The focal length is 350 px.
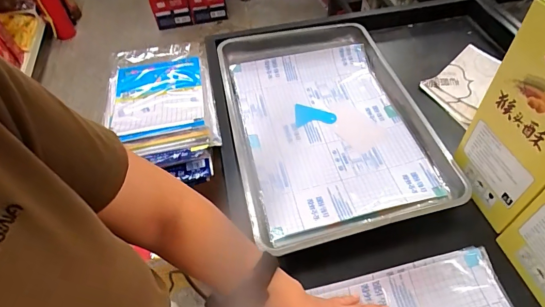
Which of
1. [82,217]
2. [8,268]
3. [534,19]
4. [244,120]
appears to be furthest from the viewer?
[244,120]

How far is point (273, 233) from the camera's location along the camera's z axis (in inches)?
24.84

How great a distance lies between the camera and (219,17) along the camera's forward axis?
2.20 meters

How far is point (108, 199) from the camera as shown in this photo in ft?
0.99

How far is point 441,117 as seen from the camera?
0.78 m

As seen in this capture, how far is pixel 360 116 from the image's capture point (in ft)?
2.56

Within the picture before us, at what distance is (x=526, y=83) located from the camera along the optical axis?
446 mm

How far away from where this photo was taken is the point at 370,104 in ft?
2.58

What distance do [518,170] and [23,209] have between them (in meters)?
0.59

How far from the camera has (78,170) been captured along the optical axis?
285 mm

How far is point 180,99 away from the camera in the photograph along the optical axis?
755mm

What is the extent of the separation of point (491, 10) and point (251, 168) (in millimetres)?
809

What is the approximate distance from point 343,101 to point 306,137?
5.44 inches

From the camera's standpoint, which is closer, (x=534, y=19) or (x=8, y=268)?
(x=8, y=268)

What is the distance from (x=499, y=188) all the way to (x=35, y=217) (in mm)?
615

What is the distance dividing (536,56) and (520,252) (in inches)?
12.34

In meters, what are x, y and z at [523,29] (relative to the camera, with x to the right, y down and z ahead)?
(0.314, -0.155, 0.418)

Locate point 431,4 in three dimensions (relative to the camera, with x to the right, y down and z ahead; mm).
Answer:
(416, -390, 895)

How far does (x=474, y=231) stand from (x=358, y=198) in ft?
0.69

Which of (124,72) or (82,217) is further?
(124,72)

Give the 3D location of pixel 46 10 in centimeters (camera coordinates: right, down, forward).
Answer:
(-115.4, -73.5, 191.4)

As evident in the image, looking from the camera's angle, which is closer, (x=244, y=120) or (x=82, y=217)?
(x=82, y=217)

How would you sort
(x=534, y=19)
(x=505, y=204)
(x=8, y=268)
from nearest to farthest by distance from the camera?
(x=8, y=268), (x=534, y=19), (x=505, y=204)
